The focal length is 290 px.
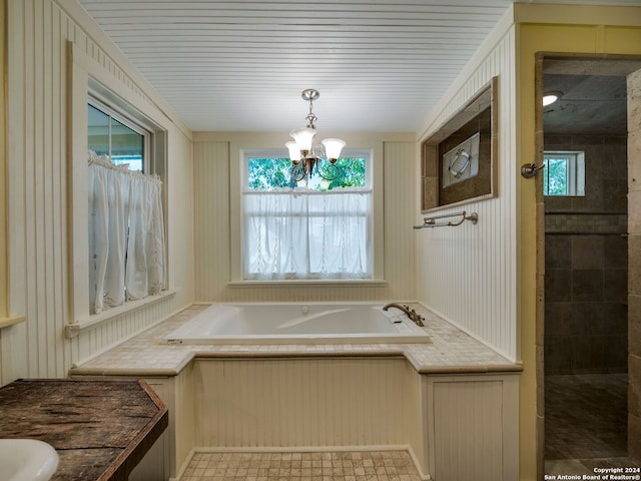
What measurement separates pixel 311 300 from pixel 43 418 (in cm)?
211

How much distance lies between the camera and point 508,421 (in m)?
1.42

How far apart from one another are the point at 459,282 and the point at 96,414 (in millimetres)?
2016

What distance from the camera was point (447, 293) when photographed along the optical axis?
2.24 metres

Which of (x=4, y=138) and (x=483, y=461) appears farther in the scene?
(x=483, y=461)

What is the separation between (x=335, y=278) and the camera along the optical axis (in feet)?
9.53

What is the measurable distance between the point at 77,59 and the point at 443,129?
7.62 ft

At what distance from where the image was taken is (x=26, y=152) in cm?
116

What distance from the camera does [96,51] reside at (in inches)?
60.4

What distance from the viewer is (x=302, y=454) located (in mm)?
1622

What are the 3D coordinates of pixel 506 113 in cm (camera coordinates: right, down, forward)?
(94, -64, 149)

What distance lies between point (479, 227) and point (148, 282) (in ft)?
7.40

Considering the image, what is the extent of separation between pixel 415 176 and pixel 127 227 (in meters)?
2.47

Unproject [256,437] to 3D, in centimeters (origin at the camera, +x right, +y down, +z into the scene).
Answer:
(-36, 111, 165)

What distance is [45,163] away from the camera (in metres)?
1.25

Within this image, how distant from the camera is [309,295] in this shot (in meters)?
2.88

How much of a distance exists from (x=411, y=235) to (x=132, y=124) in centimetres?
252

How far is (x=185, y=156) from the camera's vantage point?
273 centimetres

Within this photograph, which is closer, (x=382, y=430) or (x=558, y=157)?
(x=382, y=430)

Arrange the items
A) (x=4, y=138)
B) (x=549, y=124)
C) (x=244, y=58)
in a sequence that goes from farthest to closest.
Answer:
(x=549, y=124) → (x=244, y=58) → (x=4, y=138)

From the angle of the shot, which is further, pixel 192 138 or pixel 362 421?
pixel 192 138

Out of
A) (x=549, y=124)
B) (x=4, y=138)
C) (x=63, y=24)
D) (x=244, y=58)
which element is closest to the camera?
(x=4, y=138)

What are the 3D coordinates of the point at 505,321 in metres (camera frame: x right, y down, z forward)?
(0.94, 0.41, 1.49)
